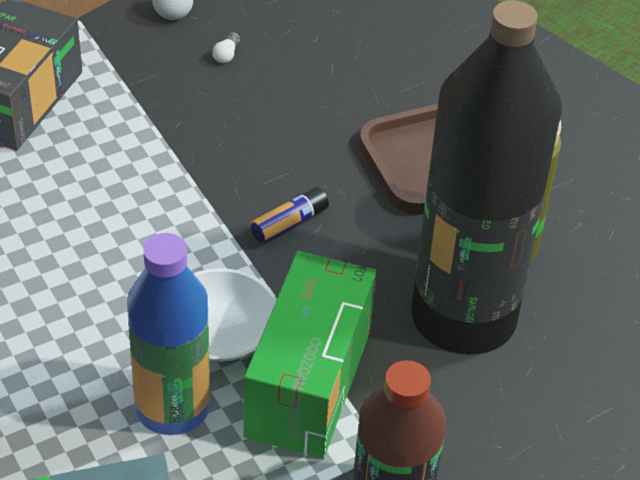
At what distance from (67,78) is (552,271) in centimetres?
47.9

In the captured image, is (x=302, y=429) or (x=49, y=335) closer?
(x=302, y=429)

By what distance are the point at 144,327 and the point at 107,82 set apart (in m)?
0.423

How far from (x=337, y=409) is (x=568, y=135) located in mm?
405

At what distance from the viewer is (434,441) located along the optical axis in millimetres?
1043

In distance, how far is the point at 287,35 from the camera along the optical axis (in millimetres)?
1498

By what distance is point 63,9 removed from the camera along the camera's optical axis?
74.87 inches

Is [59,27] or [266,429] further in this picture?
[59,27]

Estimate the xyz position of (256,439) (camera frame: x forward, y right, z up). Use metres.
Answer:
(1.160, -0.048, -0.151)

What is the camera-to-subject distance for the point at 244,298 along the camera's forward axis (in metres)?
1.246

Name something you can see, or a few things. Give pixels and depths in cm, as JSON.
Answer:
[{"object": "bottle", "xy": [400, 428], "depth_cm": 103.1}]

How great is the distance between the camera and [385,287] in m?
1.278

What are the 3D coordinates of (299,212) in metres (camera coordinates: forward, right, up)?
(1.309, -0.018, 0.023)

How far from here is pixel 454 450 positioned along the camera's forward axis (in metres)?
1.168

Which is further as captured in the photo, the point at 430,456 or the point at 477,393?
the point at 477,393

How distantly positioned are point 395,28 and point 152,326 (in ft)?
1.804

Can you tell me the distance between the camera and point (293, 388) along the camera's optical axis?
3.621 ft

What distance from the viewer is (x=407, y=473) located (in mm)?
1053
